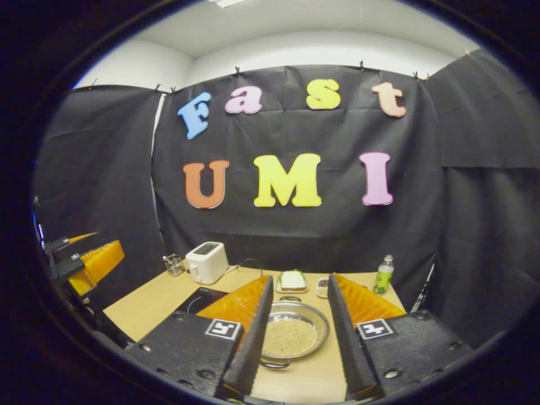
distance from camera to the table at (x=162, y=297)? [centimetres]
56.5 cm.

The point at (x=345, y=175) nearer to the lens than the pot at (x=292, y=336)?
No.

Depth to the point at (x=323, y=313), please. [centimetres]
52.3 cm.

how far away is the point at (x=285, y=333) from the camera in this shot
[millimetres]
441 mm.

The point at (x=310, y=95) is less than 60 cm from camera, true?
No.

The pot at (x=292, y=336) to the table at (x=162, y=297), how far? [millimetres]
552 mm.

